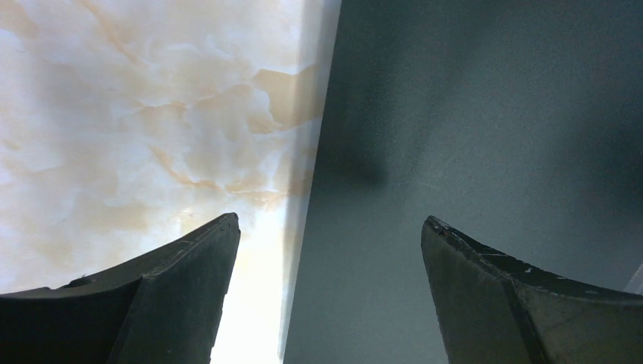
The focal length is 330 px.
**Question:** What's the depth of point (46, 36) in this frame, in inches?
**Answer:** Close to 4.6 in.

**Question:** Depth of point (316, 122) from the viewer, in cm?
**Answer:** That's 16.7 cm.

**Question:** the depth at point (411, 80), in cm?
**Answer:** That's 16.3 cm.

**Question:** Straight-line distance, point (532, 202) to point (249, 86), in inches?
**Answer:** Somewhere around 6.9 in.

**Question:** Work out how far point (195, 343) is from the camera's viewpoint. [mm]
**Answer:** 104 mm from the camera.

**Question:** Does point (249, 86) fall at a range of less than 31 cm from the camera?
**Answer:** Yes.

